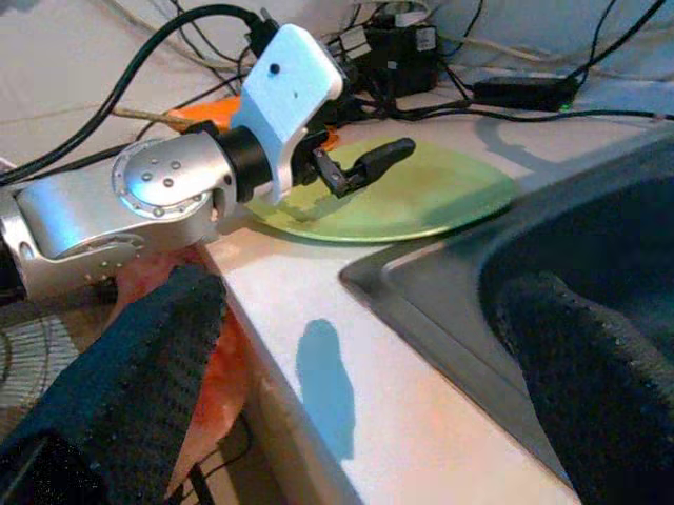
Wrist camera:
From the camera's viewpoint, is pixel [229, 255] closer in than pixel [297, 85]? (Y/N)

N

need distance pixel [39, 196] to pixel [436, 297]
A rough figure will do.

231mm

How far away from the viewer does pixel [422, 443] sit? A rough figure will do.

184mm

Would you say pixel [362, 439] or pixel [352, 320] is farther from the camera?

pixel [352, 320]

Which is closer to where the photo was taken from, pixel [39, 196] or pixel [436, 297]?

pixel [39, 196]

